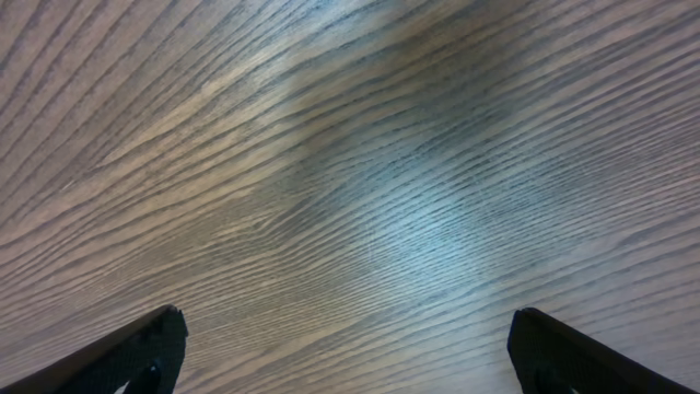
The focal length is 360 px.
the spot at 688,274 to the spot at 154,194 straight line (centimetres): 28.9
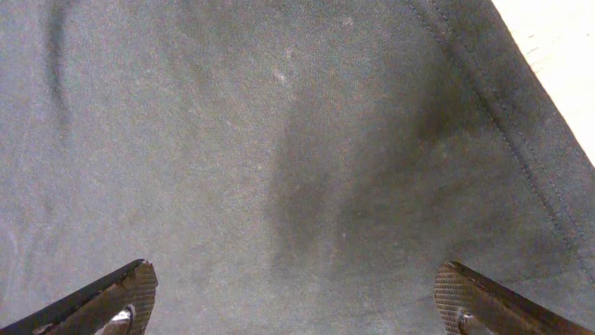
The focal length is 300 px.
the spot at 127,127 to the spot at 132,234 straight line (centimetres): 8.3
